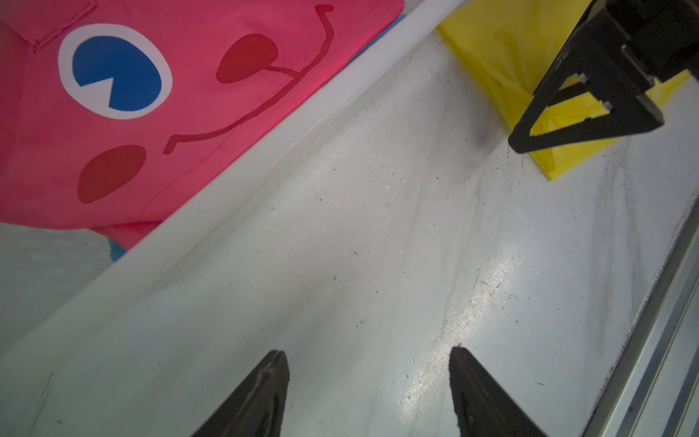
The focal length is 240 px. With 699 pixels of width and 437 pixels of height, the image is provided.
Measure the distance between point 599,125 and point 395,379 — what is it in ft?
0.642

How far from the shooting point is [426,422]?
0.170 metres

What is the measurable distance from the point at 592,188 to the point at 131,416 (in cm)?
40.0

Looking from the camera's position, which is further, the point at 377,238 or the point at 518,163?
the point at 518,163

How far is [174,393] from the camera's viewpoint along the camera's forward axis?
15.8 centimetres

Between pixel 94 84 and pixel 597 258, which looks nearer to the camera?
pixel 94 84

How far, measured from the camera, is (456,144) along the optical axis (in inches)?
8.88

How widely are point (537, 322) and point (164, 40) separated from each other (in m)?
0.338

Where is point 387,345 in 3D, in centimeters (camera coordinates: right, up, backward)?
(2.3, -8.7, -17.9)

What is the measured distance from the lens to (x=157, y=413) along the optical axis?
0.507ft

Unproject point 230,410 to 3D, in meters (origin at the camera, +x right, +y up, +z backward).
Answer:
(-0.032, -0.045, -0.061)

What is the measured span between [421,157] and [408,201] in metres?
0.041

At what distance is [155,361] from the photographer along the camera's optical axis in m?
0.161

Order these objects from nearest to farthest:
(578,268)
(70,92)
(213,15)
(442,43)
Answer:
(70,92), (213,15), (578,268), (442,43)

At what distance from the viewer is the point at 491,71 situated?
23.1 centimetres

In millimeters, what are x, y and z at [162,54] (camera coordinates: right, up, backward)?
(-131, 104, -165)

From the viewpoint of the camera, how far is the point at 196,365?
0.163m

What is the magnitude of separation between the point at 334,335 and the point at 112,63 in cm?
22.5

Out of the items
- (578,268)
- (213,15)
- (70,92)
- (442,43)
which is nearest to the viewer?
(70,92)

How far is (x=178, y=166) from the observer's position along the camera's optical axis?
0.156 meters

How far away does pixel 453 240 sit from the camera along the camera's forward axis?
203 millimetres

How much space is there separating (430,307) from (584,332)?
130 millimetres
